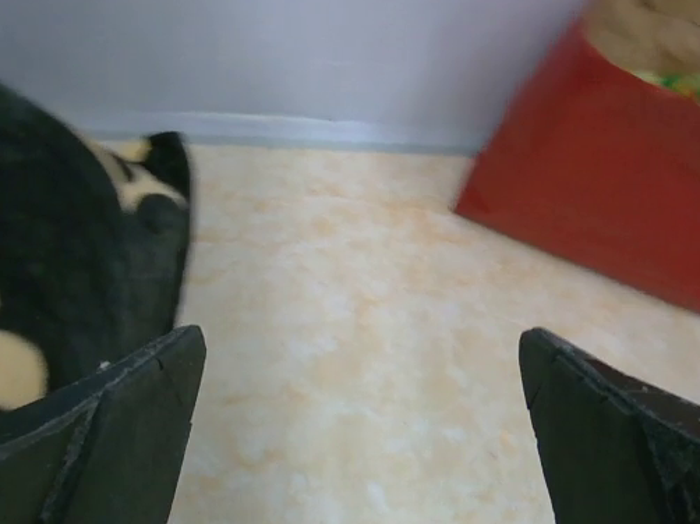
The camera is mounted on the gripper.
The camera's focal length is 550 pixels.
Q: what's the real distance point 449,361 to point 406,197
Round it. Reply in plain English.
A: The vector from point 449,361 to point 406,197 has a length of 21 centimetres.
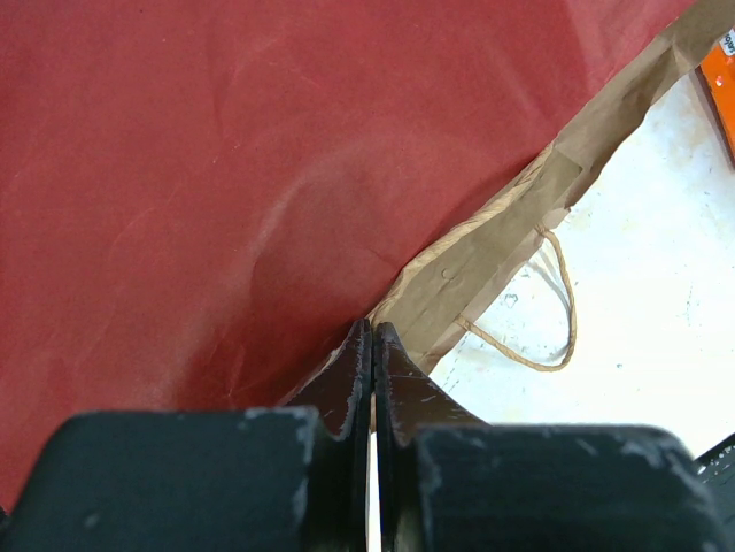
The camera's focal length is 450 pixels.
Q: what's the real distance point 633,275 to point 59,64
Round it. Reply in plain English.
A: The vector from point 633,275 to point 59,64 has a length of 35 centimetres.
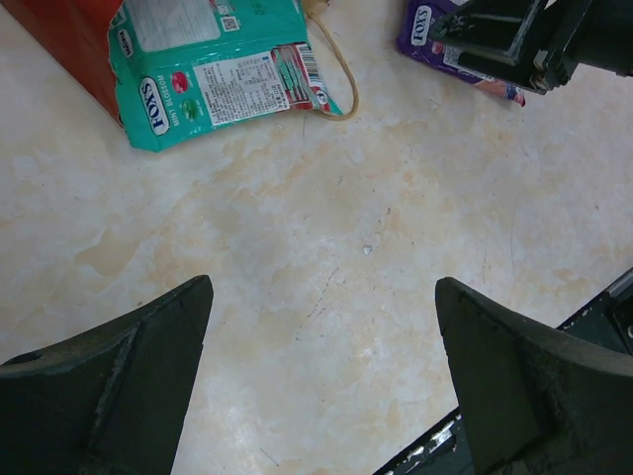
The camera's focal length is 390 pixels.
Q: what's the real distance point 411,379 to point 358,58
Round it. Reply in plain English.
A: The vector from point 411,379 to point 358,58 has a length of 30 centimetres.
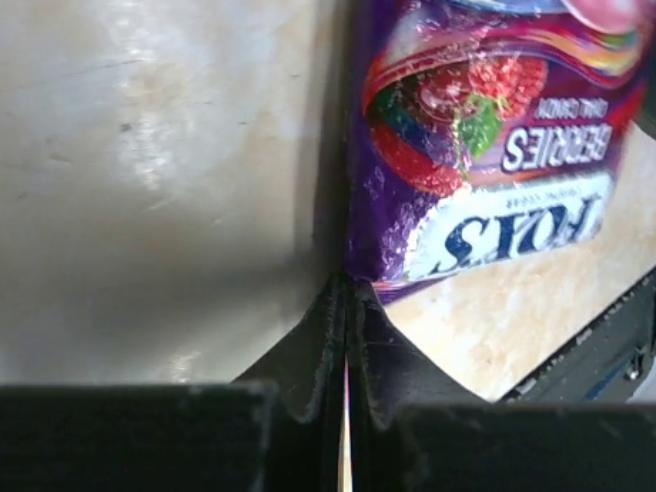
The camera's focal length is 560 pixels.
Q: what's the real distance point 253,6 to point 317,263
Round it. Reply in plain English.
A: The vector from point 253,6 to point 317,263 has a length of 7 centimetres.
